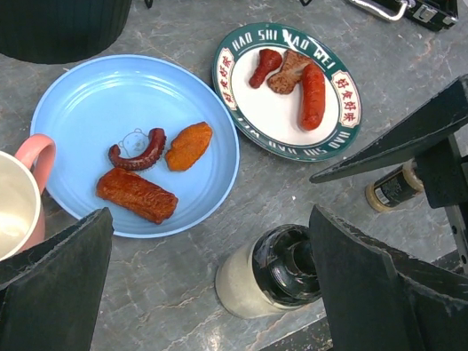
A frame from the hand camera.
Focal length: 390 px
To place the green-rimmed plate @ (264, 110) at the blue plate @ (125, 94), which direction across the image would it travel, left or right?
left

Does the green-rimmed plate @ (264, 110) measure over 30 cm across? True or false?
false

